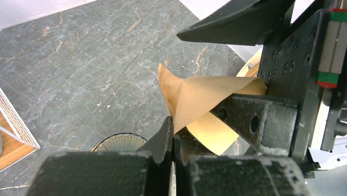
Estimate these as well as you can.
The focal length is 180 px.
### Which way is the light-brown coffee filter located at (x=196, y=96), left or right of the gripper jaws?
right

